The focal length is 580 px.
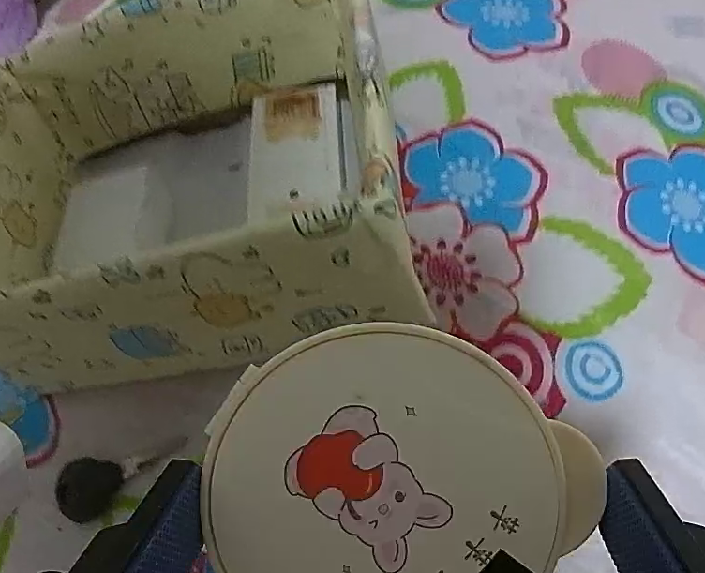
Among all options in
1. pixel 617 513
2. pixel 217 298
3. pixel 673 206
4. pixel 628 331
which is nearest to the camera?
pixel 617 513

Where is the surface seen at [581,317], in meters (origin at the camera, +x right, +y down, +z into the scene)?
(0.100, 0.013, 0.239)

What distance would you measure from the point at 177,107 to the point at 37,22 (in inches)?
11.78

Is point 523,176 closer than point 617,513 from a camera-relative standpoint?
No

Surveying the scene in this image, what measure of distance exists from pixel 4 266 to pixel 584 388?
0.881 ft

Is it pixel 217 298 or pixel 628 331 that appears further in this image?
pixel 628 331

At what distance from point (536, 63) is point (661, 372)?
193mm

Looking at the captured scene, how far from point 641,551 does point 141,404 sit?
23.1cm

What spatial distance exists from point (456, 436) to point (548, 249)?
0.562 ft

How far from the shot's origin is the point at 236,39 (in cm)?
26.4

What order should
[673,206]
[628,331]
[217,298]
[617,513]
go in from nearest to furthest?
[617,513], [217,298], [628,331], [673,206]

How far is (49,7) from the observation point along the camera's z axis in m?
0.455

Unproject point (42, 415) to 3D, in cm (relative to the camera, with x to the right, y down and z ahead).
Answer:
(-16.3, 6.5, 26.5)

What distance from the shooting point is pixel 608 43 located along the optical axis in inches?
12.27

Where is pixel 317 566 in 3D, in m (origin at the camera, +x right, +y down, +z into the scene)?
(-0.008, 0.054, 0.103)

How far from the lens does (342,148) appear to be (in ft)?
0.887

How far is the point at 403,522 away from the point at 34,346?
17.3cm

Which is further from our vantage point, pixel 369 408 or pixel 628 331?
pixel 628 331

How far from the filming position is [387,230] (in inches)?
6.68

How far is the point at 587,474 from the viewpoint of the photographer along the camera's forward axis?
0.338ft

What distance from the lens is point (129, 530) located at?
87 millimetres

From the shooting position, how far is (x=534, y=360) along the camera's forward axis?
0.235 m

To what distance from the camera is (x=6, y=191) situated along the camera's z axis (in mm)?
246
